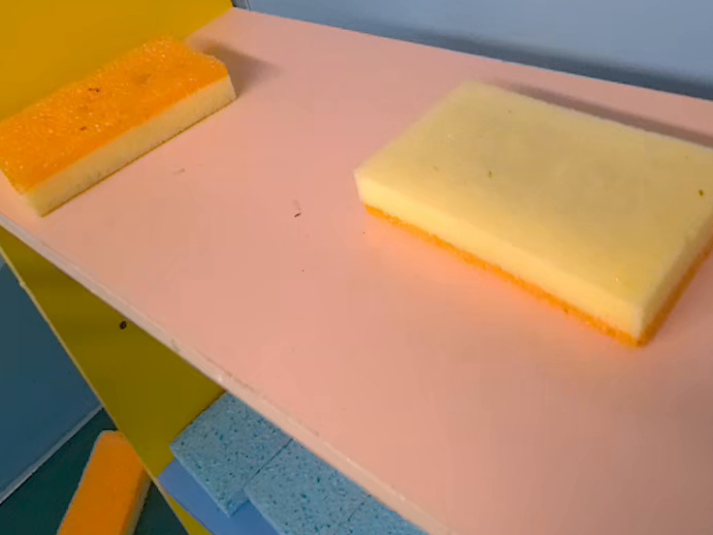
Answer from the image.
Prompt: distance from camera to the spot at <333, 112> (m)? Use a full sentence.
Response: The camera sees the spot at <333, 112> at a depth of 0.340 meters.

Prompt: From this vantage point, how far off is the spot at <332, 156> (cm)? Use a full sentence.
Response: Along the camera's viewing axis, the spot at <332, 156> is 31.4 centimeters out.

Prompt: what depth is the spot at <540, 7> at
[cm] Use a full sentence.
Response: Seen from the camera, the spot at <540, 7> lies at a depth of 53.8 centimeters.

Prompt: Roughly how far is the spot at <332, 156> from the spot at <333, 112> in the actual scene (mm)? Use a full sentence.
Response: The estimated distance from the spot at <333, 112> to the spot at <332, 156> is 36 millimeters.

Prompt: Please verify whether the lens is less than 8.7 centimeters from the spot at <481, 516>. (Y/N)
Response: N

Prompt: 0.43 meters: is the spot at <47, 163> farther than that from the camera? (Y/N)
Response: N

